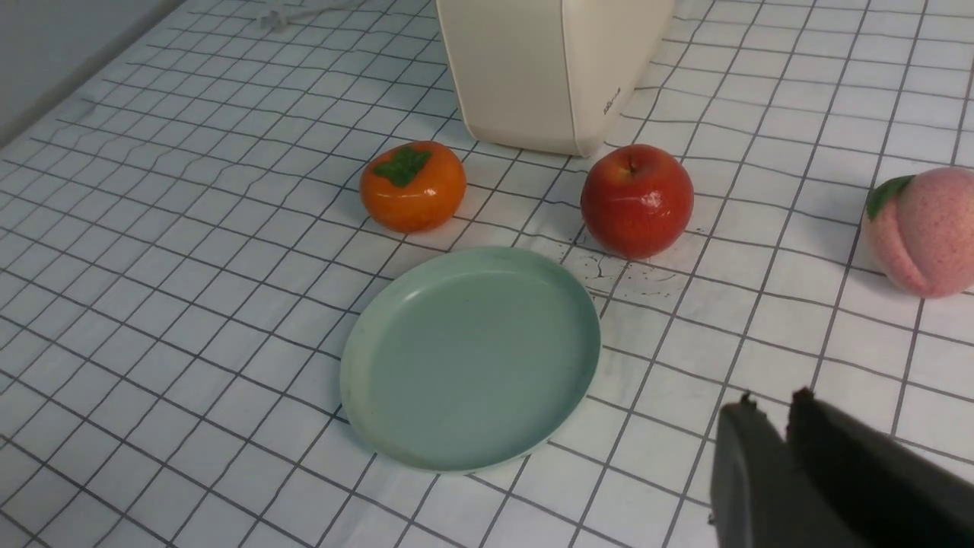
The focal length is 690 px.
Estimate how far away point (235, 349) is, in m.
0.553
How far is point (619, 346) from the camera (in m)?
0.477
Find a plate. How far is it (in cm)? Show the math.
Position in the image: (472, 357)
Opposite edges: (341, 400), (598, 318)
Apparent span = √((598 - 341)² + (400 - 318)²) = 270 px
Real span ≈ 18.6 cm
Depth = focal length · real span / apparent span = 690 · 18.6 / 270 = 47.5 cm
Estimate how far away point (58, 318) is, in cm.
63.0
